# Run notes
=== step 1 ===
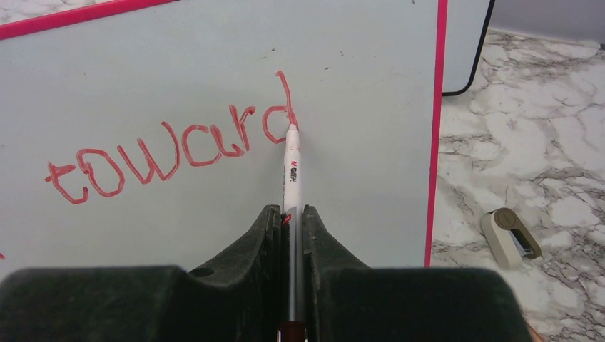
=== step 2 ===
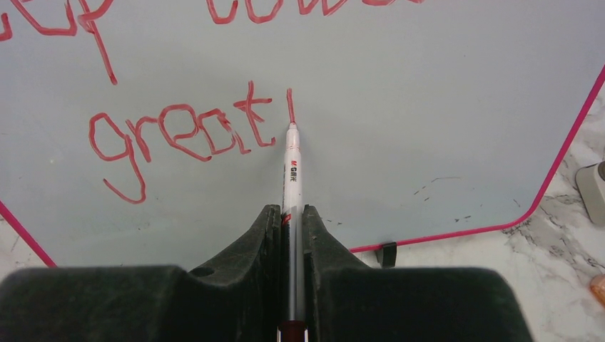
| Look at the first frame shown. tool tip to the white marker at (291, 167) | 2.6 centimetres |
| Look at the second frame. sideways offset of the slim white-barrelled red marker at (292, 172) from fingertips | Left by 0.1 centimetres |
